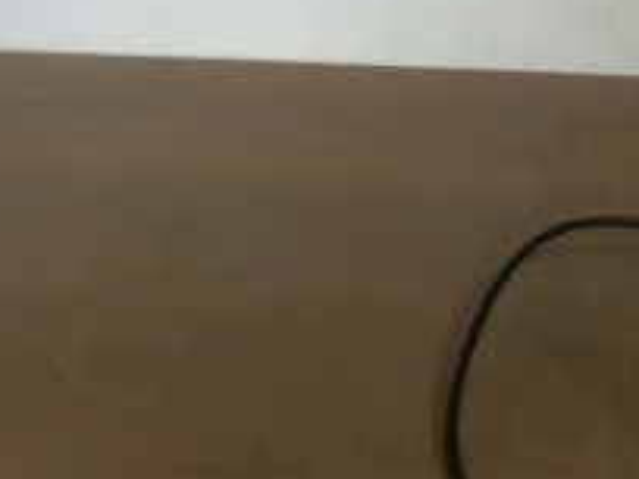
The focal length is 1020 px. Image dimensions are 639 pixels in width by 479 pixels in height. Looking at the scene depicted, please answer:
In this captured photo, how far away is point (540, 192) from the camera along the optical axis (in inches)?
19.21

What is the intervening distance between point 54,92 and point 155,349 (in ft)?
0.883

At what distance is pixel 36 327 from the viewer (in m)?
0.429

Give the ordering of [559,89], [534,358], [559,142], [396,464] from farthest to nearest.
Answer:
[559,89]
[559,142]
[534,358]
[396,464]

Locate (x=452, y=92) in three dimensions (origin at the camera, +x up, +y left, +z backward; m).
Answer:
(0.087, -0.079, -0.594)

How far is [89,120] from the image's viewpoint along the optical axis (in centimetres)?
59.1

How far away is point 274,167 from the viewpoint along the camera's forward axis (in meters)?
0.529

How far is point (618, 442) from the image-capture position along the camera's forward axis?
343 millimetres

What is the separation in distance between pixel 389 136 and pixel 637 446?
257 millimetres

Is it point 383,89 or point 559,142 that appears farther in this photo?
point 383,89

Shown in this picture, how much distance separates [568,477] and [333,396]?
0.092m

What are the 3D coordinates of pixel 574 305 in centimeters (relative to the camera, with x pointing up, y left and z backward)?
(-2.7, -10.6, -41.2)

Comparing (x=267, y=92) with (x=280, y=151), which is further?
(x=267, y=92)

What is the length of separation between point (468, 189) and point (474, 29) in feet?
0.495

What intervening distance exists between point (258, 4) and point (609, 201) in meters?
0.264

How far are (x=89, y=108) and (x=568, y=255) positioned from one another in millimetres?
303

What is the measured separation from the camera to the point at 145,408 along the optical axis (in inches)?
15.03

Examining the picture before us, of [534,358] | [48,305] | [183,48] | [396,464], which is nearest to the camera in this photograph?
[396,464]

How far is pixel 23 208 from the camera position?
0.513 meters

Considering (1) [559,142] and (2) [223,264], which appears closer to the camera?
(2) [223,264]

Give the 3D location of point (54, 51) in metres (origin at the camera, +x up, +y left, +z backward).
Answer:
(0.121, 0.165, -0.680)

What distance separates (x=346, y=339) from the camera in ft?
1.328

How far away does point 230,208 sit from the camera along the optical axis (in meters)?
0.498
